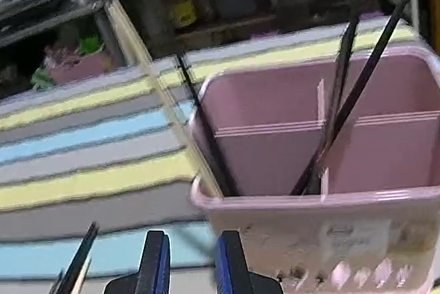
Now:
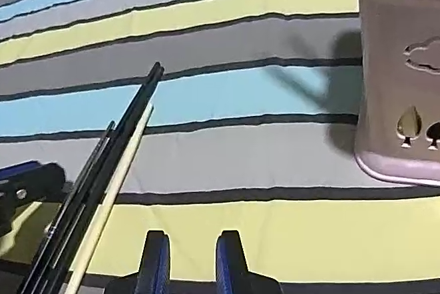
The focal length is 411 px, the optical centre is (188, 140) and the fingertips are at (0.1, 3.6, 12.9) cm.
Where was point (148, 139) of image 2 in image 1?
[87, 284]
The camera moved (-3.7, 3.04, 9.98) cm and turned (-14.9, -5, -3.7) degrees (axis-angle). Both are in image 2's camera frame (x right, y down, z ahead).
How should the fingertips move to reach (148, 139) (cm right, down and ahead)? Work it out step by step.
Match in image 1: (87, 284)
Lens distortion: too large to triangulate
Depth ≈ 26.3 cm
Right of the camera = (x - centre x) × depth / focal length = (148 - 188) × 26.3 / 411 = -2.6 cm
Down from the camera = (y - centre y) × depth / focal length = (139 - 140) × 26.3 / 411 = -0.1 cm
From the fingertips = (right, down, depth) - fingertips = (-2.6, -0.1, 26.3) - (0.1, 3.6, 12.9) = (-2.7, -3.7, 13.4) cm
Between the fingers? no
